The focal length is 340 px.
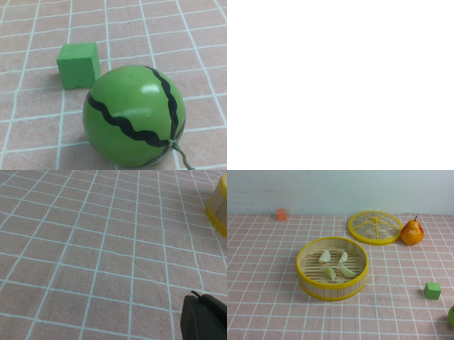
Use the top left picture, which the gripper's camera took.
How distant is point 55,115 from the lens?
324 millimetres

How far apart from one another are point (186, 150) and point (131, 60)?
0.138m

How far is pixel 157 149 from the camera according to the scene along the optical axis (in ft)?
0.762

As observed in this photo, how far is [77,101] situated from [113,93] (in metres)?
0.112

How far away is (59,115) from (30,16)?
215mm

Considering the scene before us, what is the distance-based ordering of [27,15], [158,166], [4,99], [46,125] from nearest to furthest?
[158,166]
[46,125]
[4,99]
[27,15]

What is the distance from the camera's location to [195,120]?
0.983 feet

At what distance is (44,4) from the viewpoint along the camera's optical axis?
20.09 inches

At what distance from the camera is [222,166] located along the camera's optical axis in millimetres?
258

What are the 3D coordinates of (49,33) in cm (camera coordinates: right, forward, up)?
(-8.2, 44.6, 6.6)

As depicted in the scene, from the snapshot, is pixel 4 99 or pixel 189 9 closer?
pixel 4 99

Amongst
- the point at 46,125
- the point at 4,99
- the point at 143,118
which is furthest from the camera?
the point at 4,99

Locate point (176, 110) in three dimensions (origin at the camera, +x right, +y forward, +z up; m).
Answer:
(0.043, 0.235, -0.018)

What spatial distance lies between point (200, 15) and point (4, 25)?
259 mm

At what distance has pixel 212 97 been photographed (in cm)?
32.0

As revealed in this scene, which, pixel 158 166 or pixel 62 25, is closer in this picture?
pixel 158 166

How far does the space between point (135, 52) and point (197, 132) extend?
13.6 cm

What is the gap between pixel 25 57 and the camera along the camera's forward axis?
0.407m

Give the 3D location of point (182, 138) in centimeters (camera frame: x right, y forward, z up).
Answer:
(5.8, 28.6, -4.5)

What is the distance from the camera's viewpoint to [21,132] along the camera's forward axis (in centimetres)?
31.3

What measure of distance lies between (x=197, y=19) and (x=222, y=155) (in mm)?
213

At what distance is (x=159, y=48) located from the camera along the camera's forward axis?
0.391 m

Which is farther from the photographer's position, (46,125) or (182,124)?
(46,125)
